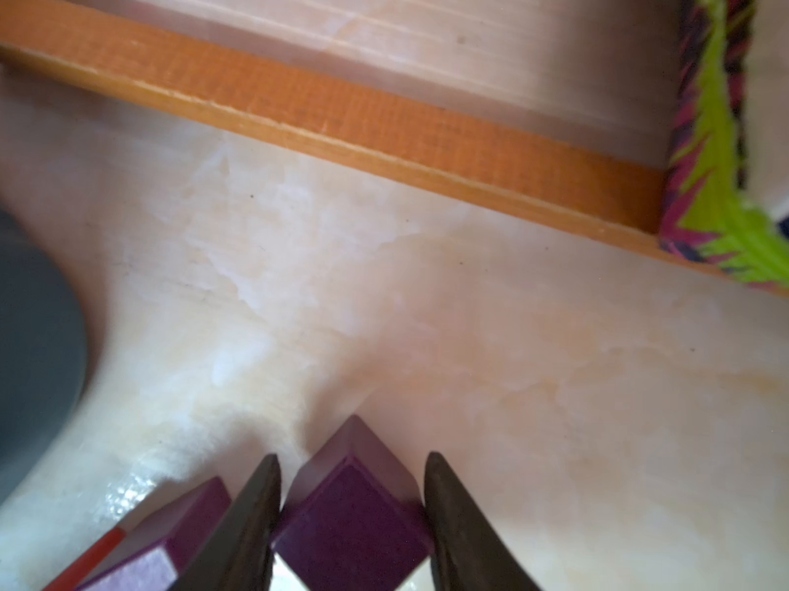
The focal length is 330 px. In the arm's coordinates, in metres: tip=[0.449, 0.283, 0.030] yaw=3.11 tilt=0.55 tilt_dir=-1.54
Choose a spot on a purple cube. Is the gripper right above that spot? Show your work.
Purple cube: pixel (351, 538)
Spot straight below the gripper: (350, 474)
Gap right in the image ≈ 0.001 m
Gap up in the image ≈ -0.005 m
Image right, in the arm's axes = (cos(yaw), sin(yaw)) = (cos(3.11), sin(3.11)) = (-1.000, 0.032)
Image up, in the arm's axes = (-sin(yaw), cos(yaw)) = (-0.032, -1.000)
Move = gap right · image right + gap up · image up = 0.001 · (-1.000, 0.032) + (-0.005) · (-0.032, -1.000) = (-0.001, 0.005) m
Target = tip + move = (0.449, 0.283) + (-0.001, 0.005) = (0.448, 0.288) m
Distance to move = √((-0.001)² + 0.005²) = 0.005 m
Lined up (within 0.02 m)? 0.005 < 0.02, so yes
